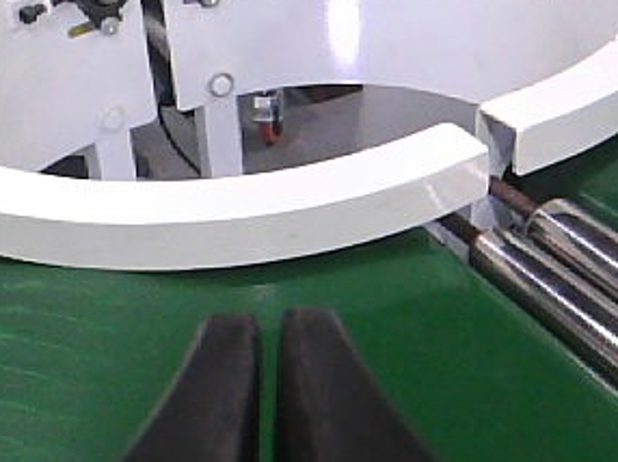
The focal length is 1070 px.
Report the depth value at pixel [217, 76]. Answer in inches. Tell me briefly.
The depth of pixel [217, 76] is 44.2 in.
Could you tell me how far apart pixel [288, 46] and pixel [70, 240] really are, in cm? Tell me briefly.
Measured point to point, pixel [288, 46] and pixel [70, 240] are 59.1 cm apart.
